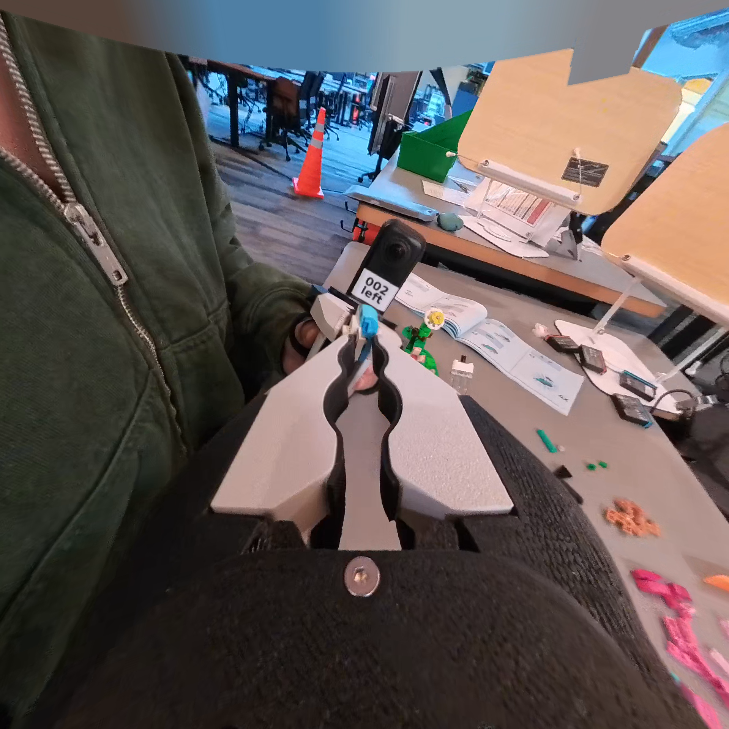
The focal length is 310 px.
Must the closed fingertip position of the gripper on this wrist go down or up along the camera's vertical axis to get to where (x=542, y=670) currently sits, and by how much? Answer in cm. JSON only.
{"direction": "down", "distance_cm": 5.4}

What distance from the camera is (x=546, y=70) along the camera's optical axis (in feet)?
1.92

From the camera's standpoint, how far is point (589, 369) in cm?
53.9

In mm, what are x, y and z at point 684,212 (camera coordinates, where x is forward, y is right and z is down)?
(493, 516, -245)

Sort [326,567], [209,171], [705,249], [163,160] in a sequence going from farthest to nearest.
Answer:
[705,249] > [209,171] > [163,160] > [326,567]

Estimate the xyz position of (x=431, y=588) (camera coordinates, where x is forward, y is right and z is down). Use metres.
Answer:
(0.049, 0.011, 0.036)

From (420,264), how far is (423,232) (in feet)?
0.23

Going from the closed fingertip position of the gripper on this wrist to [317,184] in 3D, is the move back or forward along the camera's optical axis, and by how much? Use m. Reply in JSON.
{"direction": "forward", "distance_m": 2.906}

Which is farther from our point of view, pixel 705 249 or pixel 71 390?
pixel 705 249

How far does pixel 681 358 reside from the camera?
1.54m

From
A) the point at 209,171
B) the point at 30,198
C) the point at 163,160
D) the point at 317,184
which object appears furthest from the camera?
the point at 317,184

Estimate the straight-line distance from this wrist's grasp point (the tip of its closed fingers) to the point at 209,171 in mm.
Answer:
246

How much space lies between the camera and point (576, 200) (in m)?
0.60

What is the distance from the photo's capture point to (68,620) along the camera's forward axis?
13.8cm

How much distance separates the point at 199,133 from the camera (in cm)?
25.6

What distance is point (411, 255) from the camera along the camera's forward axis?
28.1 centimetres

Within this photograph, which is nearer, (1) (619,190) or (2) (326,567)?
(2) (326,567)

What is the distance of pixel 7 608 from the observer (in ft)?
0.37

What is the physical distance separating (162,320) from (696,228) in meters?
0.73

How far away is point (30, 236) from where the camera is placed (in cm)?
12.3

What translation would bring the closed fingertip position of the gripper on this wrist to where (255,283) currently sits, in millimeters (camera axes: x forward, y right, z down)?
(160, -111, -69)

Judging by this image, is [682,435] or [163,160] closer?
[163,160]

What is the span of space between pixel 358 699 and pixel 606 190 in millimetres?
823

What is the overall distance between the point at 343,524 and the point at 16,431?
0.21 m

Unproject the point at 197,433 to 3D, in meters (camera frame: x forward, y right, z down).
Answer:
(0.259, -0.142, 0.059)

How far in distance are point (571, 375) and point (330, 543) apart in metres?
0.48

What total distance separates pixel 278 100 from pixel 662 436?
4797 millimetres
